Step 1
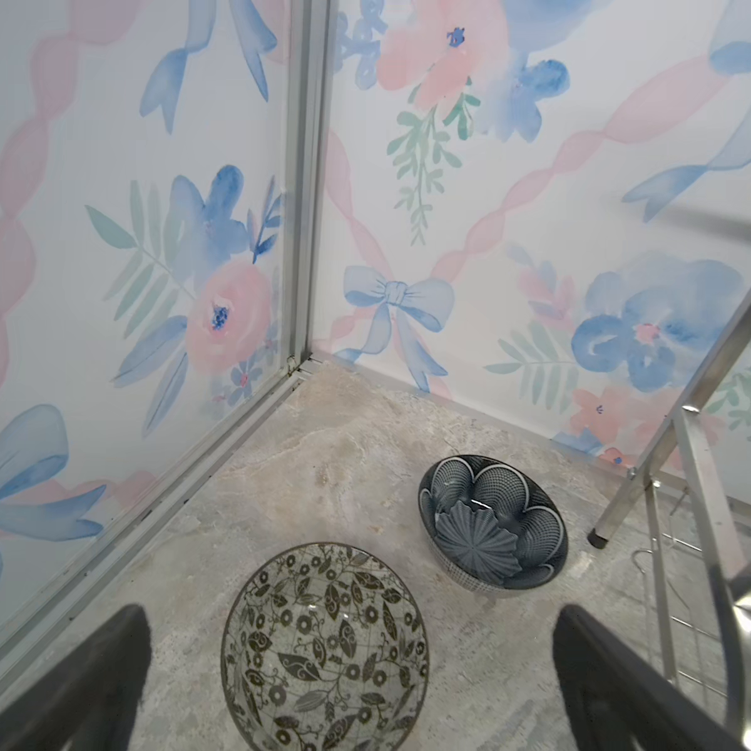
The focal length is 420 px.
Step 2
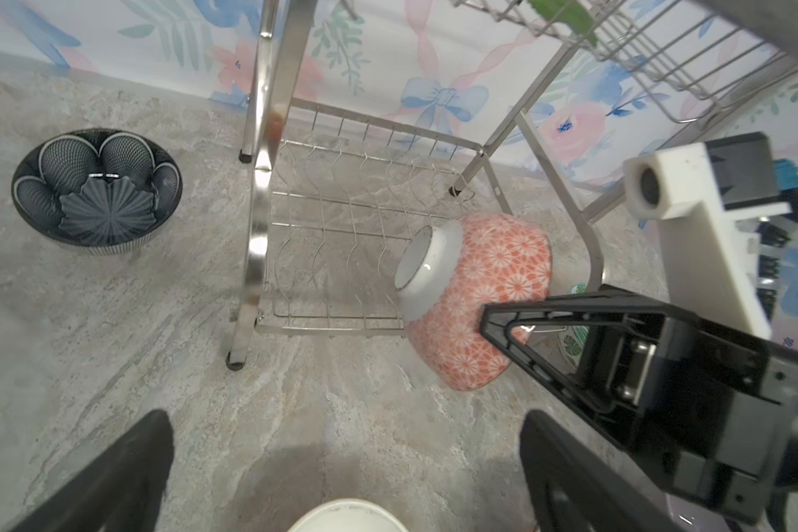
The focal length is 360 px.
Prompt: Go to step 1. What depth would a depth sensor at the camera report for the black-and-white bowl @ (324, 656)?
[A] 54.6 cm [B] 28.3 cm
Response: B

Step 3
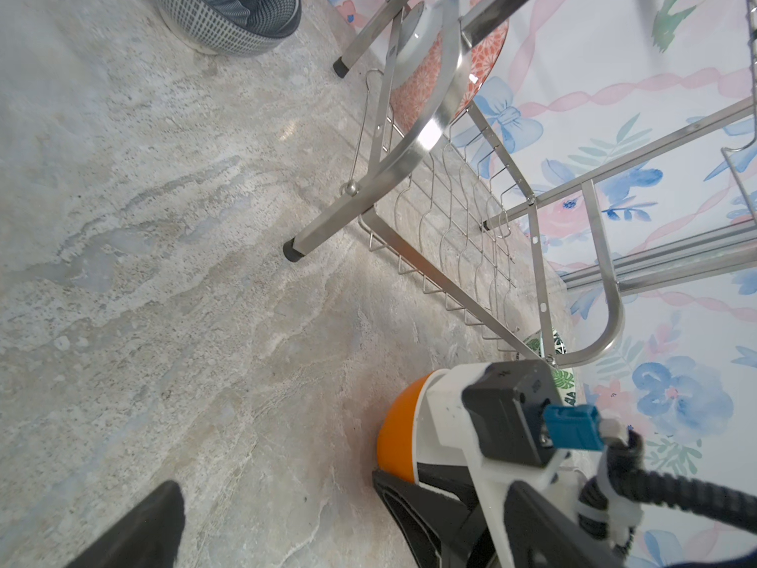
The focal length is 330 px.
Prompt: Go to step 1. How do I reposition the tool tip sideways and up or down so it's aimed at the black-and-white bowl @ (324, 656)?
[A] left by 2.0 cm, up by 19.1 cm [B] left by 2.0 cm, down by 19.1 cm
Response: B

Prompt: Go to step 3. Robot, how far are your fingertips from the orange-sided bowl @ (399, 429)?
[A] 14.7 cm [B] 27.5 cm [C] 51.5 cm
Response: A

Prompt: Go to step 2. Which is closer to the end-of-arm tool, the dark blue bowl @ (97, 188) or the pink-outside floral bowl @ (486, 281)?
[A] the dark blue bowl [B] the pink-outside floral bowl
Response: B

